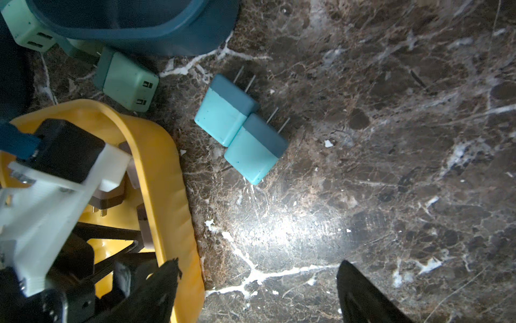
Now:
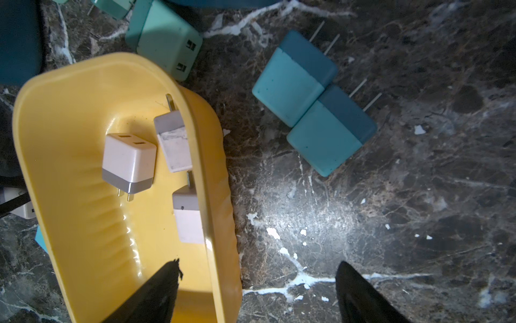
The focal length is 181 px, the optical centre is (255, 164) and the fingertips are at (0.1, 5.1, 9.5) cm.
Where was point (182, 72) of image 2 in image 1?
[143, 105]
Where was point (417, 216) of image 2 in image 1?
[337, 213]
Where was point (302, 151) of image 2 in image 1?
[235, 166]
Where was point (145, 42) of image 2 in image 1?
[109, 84]
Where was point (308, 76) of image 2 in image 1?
[233, 108]
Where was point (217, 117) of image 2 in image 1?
[172, 140]
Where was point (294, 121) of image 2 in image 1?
[228, 142]
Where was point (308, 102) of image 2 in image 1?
[235, 127]
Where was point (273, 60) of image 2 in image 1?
[206, 97]
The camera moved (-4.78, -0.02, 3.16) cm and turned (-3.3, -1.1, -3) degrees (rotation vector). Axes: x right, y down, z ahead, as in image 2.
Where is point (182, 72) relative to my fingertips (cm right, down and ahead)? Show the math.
In image 1: (143, 105)
Lens distortion: small
With the camera's turn undone = (143, 105) rotated by (3.3, 1.1, 3) degrees = (149, 88)
Shift in x = 149 − 182 = -33 px
Pixels from centre = 149 − 255 = -106 px
Depth = (focal length × move right − pixels from centre × move ahead) / shift = (181 × (-4.78) − (-106) × 3.16) / (-33) = (-865.18 − (-334.96)) / (-33) = -530.22 / (-33) = 16.1 cm
Right of the camera ≈ -6.5 cm
Down from the camera ≈ -7.6 cm
From the fingertips = (right, down, depth) − fingertips = (-6.5, -7.6, 16.1) − (0.1, 5.1, 9.5) = (-6.6, -12.7, 6.6) cm
Between the fingers? no
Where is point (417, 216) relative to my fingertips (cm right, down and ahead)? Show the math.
In image 1: (337, 213)
Lens distortion: small
With the camera's turn undone = (337, 213) rotated by (3.3, 1.1, 3) degrees = (338, 207)
Shift in x = 338 − 417 = -79 px
Pixels from centre = 338 − 255 = 83 px
Depth = (focal length × move right − pixels from centre × move ahead) / shift = (181 × (-4.78) − 83 × 3.16) / (-79) = (-865.18 − 262.28) / (-79) = -1127.46 / (-79) = 14.3 cm
Right of the camera ≈ 12.8 cm
Down from the camera ≈ 3.9 cm
From the fingertips = (right, down, depth) − fingertips = (12.8, 3.9, 14.3) − (0.1, 5.1, 9.5) = (12.7, -1.2, 4.8) cm
Between the fingers? no
